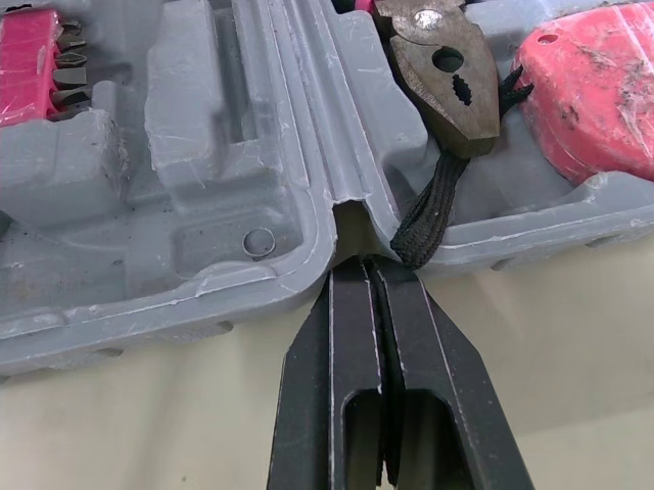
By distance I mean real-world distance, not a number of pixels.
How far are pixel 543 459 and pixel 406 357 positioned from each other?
5.1cm

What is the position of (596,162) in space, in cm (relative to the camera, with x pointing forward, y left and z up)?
(9.5, -6.5, 2.0)

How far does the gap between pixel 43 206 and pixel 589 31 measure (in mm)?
151

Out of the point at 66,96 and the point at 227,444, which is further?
the point at 66,96

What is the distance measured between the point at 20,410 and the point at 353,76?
0.115 meters

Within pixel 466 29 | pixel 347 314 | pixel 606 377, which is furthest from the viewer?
pixel 466 29

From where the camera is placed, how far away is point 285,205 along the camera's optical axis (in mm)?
103

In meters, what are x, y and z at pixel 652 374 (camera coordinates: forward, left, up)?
(0.090, -0.075, -0.029)

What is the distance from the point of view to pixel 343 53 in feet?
0.357

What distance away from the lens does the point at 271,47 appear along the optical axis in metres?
0.110

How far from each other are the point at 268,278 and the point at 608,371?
0.081 metres

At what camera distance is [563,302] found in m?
0.097

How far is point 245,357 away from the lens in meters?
0.092

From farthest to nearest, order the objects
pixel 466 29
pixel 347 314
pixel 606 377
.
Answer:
pixel 466 29 > pixel 606 377 > pixel 347 314

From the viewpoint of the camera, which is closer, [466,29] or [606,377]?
[606,377]

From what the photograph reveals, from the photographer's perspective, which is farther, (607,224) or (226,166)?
(226,166)

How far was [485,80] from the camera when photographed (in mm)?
106

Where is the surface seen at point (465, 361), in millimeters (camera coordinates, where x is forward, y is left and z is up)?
(61, -21, -18)

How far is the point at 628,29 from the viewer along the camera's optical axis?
104 millimetres

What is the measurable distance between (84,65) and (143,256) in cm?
6.9

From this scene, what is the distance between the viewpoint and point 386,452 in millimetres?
61

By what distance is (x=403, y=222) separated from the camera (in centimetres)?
8.3

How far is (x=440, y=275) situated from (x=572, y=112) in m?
0.053
